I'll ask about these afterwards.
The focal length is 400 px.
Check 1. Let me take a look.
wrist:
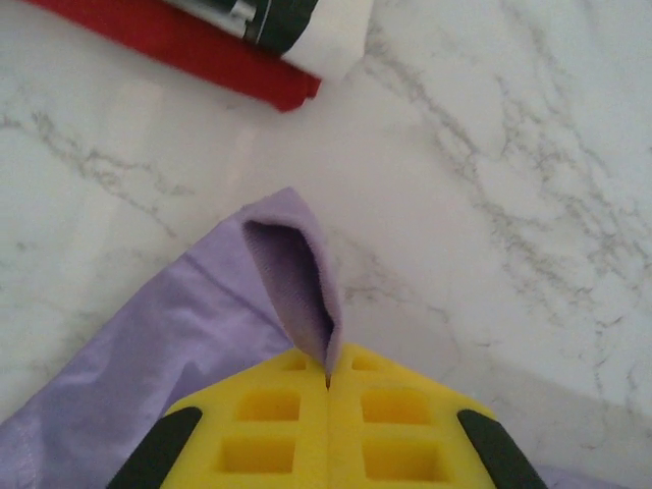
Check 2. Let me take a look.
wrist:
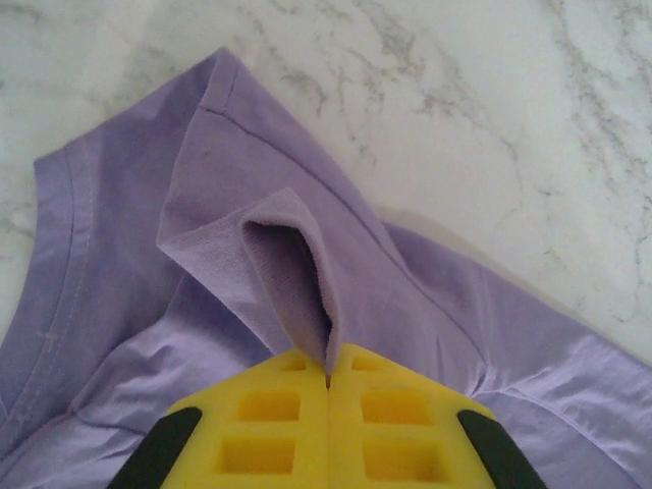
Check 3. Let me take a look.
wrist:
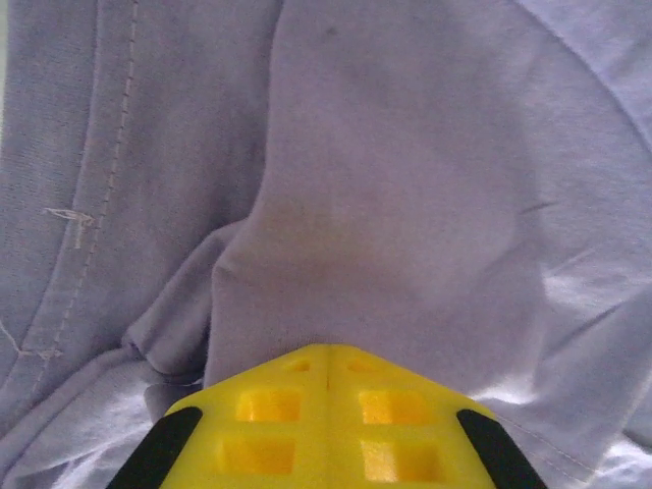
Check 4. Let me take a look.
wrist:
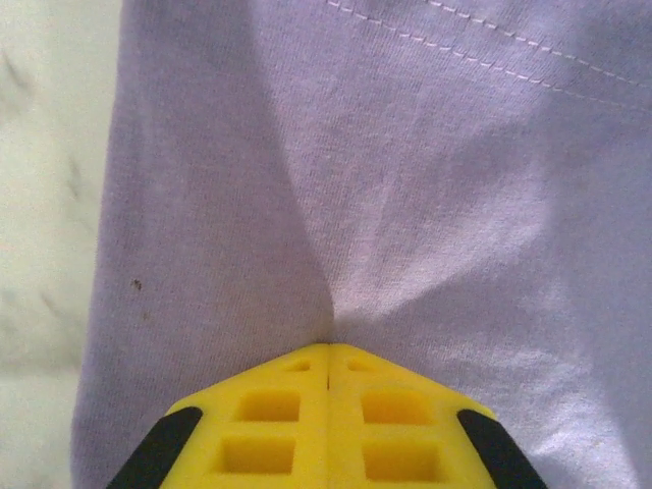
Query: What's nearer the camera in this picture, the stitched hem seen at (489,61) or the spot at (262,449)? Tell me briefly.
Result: Looks like the spot at (262,449).
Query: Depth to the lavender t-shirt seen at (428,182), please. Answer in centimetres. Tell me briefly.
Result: About 9.2 cm from the camera.
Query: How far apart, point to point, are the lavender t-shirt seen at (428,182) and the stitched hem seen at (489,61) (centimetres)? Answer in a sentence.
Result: It's about 3.2 cm.
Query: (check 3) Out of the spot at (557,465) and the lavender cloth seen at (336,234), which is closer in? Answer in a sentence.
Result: The lavender cloth seen at (336,234) is nearer the lens.
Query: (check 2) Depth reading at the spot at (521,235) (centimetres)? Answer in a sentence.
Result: The camera is 25.4 cm from the spot at (521,235).
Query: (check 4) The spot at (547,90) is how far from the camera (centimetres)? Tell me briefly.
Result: 9.6 cm, roughly.
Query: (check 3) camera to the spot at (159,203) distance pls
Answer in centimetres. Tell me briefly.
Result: 8.7 cm from the camera.
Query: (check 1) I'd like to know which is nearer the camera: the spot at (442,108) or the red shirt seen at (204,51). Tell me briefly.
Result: The red shirt seen at (204,51), it seems.
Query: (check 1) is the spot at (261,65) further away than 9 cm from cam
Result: yes
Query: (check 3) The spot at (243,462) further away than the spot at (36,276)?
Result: no
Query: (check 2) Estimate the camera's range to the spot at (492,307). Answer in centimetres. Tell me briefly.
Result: Close to 24.5 cm.
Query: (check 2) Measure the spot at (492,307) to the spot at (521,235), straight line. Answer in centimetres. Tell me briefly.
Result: Approximately 5.0 cm.
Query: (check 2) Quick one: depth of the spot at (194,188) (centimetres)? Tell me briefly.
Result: 16.8 cm, roughly.
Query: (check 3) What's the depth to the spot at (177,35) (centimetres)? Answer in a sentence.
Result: It's 7.4 cm away.
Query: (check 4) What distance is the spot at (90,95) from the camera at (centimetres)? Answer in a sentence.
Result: The depth is 7.5 cm.
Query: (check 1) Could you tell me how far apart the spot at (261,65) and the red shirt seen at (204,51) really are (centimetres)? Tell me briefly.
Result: About 2.6 cm.
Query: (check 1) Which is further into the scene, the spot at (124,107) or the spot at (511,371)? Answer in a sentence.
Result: The spot at (511,371) is the farther one.
